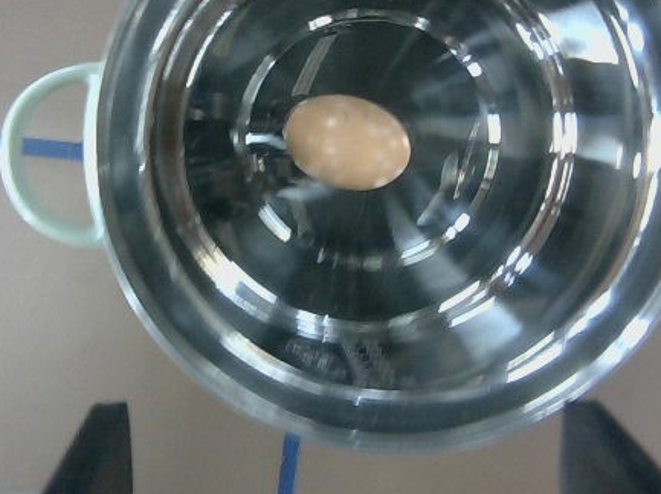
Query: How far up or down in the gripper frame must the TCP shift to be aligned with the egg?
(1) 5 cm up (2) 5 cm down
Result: (1)
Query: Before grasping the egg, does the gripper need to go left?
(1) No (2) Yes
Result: (1)
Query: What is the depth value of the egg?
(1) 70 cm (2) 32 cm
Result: (2)
